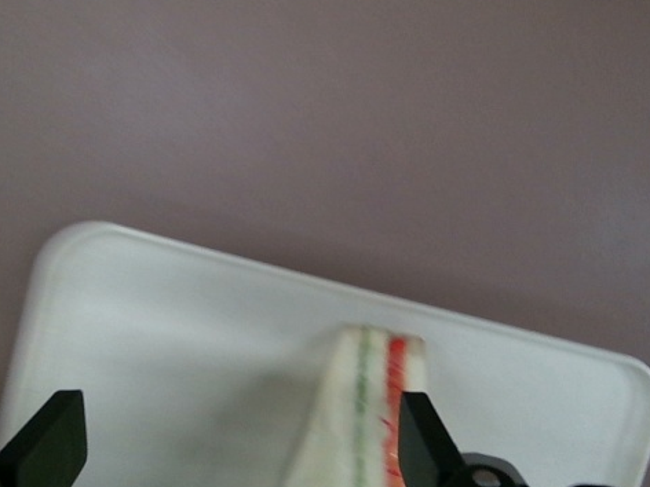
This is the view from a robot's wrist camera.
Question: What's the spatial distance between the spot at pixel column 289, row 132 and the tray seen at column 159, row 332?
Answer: roughly 13.6 cm

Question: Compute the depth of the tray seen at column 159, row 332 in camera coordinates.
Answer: roughly 29.9 cm

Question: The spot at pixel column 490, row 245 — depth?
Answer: roughly 33.3 cm

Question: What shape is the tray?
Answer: Rectangular with rounded corners

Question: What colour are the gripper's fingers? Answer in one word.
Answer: Black

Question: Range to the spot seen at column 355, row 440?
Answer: roughly 28.7 cm

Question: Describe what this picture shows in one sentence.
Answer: A robot gripper is above a white tray on a plain brownish surface, and in the tray is a pale item with a green stripe and a red stripe.

